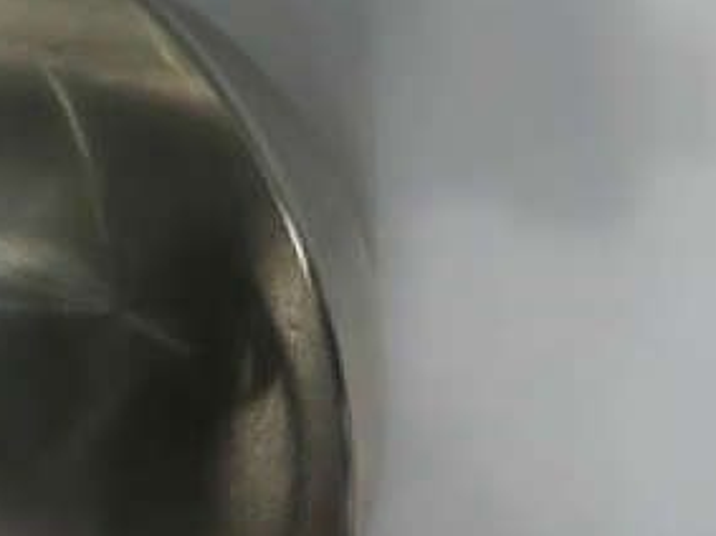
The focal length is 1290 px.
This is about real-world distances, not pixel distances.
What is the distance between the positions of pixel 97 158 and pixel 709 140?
0.133m

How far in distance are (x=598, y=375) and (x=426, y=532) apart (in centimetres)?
5.1

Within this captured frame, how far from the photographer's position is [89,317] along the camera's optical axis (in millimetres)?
299

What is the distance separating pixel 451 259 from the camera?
0.278m

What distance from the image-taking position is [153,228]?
0.292 metres

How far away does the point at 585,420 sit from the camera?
0.891 feet

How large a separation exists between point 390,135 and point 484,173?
22 millimetres

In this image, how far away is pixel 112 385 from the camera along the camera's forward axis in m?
0.298

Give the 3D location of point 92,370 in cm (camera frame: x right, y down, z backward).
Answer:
(-6.1, 2.3, -29.9)

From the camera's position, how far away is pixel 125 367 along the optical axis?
297 millimetres

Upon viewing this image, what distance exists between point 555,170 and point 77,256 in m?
0.111

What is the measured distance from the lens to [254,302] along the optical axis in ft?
0.933

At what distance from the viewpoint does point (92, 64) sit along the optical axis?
28.0cm

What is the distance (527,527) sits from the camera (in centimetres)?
27.7

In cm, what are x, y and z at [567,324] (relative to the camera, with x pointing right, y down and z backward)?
(4.3, 1.1, -27.1)

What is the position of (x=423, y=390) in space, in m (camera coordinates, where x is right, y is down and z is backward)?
(0.014, 0.026, -0.283)

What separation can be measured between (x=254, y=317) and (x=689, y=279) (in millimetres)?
92
